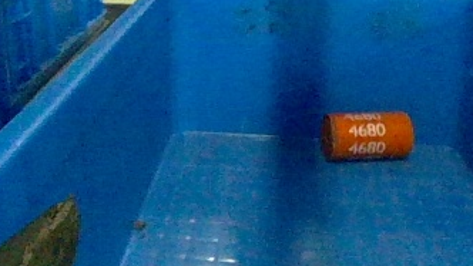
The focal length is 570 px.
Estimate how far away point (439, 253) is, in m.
0.426
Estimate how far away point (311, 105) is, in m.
0.572
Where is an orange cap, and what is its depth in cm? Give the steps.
Location: (351, 135)
Endpoints: (322, 137), (413, 134)
Size in pixels = √((413 − 322)² + (137 − 134)²) = 91 px
Physical size ≈ 8.6 cm
Distance from the camera = focal length × physical size / size in pixels = 570 × 8.6 / 91 = 53.9 cm
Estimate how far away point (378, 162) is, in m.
0.538
